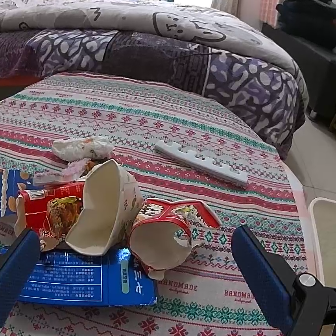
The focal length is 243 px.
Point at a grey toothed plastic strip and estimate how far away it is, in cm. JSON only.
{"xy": [200, 161], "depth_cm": 34.7}
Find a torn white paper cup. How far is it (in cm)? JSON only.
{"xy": [108, 208], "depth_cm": 20.3}
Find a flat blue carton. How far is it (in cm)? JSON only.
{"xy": [82, 281], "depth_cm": 18.7}
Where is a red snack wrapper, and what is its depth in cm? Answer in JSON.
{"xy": [50, 210], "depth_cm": 19.2}
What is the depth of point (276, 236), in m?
0.267
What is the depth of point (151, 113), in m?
0.441
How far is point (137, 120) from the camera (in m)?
0.424
